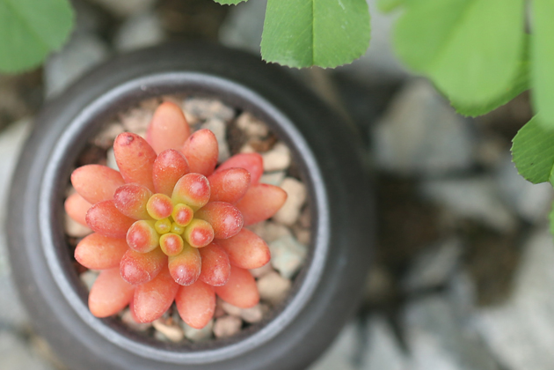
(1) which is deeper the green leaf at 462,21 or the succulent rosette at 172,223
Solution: succulent rosette
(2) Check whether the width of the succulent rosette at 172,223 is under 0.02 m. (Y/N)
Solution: N.
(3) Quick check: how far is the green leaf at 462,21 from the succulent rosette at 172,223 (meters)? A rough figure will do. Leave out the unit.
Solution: 0.06
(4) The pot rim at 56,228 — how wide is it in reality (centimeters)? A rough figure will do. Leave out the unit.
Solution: 6
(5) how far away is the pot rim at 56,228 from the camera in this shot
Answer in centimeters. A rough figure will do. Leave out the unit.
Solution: 20
